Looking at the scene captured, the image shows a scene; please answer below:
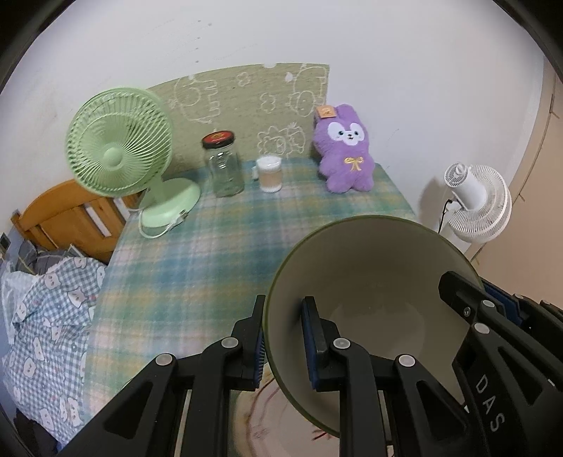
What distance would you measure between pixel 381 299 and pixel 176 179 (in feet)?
1.845

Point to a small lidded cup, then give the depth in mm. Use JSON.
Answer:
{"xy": [269, 174], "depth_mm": 450}

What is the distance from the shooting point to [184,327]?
11.50 inches

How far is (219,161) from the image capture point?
1.321 feet

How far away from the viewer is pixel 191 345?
274 millimetres

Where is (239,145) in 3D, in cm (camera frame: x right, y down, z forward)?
(-11.8, -26.4, 52.0)

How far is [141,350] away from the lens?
0.260m

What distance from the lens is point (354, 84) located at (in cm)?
40.7

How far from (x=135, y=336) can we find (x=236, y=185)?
1.230 feet

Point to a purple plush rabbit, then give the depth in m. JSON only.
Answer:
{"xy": [347, 151], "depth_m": 0.433}

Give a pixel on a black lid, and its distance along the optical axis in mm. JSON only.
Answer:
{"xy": [218, 139], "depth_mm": 387}

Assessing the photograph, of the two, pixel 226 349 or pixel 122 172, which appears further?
pixel 122 172

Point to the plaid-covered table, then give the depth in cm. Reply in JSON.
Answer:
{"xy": [210, 267], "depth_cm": 36.2}

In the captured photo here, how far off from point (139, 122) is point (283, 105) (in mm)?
341

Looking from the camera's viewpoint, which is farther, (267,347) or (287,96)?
(287,96)

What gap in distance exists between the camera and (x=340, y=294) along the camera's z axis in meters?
0.139

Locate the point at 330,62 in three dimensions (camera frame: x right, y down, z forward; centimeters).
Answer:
(10.9, -42.7, 36.2)

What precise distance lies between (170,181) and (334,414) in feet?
1.959

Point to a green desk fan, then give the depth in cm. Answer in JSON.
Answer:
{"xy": [119, 158], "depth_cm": 25.2}

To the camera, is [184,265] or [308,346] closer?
[308,346]

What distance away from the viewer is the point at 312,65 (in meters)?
0.369

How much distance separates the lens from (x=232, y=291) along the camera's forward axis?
332 mm
